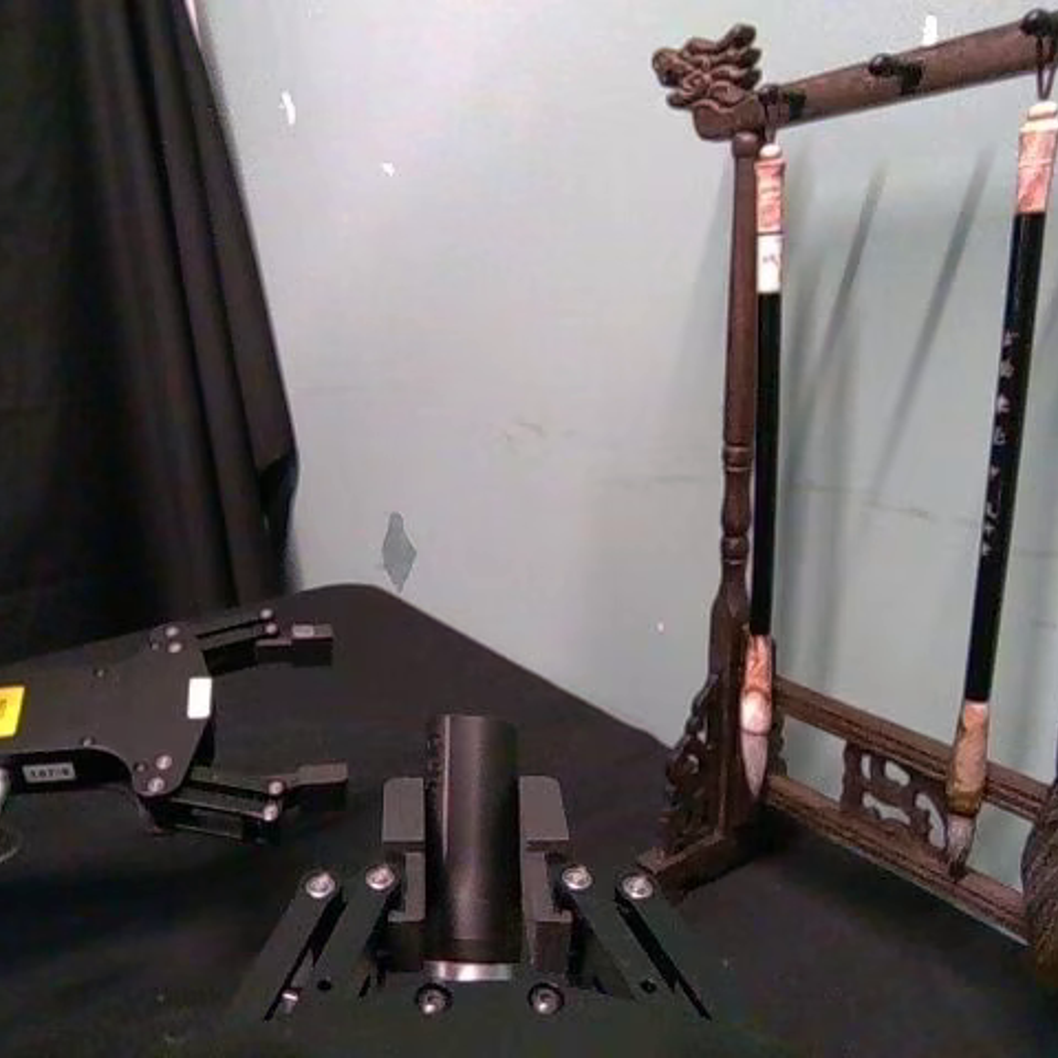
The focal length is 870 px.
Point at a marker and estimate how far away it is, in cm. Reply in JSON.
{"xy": [470, 823], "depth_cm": 14.4}
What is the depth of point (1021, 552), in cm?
32.7
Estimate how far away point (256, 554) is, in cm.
97.6
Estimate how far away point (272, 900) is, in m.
0.420
